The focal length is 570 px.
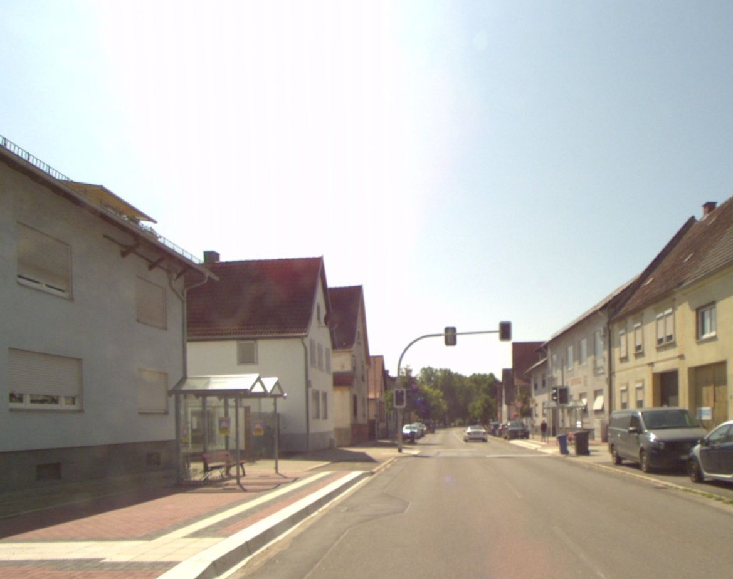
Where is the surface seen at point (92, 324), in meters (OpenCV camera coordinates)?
(-6.93, 1.06, 15.82)

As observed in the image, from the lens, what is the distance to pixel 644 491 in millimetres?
12078

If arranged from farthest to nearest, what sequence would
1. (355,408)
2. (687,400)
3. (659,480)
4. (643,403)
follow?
(355,408) → (643,403) → (687,400) → (659,480)

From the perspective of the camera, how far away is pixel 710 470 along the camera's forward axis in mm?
11160

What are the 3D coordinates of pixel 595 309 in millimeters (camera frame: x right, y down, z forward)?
(17098, 1445, 41384)

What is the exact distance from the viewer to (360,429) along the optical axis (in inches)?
1702

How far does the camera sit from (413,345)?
30.1 meters

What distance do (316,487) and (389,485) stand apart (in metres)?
2.29

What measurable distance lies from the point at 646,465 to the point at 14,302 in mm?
15815

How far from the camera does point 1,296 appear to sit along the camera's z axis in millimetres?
13026

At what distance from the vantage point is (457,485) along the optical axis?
46.7ft

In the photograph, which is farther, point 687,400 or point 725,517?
point 687,400

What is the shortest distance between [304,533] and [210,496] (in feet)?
14.6

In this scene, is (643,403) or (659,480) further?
(643,403)

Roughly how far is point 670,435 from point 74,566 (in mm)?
14268

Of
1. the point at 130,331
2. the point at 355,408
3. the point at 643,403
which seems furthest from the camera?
the point at 355,408

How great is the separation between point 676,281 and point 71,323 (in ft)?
80.4

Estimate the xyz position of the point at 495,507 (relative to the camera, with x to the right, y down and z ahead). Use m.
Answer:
(2.54, 4.18, 10.29)

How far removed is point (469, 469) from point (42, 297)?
13551mm

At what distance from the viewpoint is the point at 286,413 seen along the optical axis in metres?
28.5

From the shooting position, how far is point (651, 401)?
26704 mm

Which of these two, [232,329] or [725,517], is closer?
[725,517]

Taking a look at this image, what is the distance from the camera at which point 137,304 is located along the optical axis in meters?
18.2
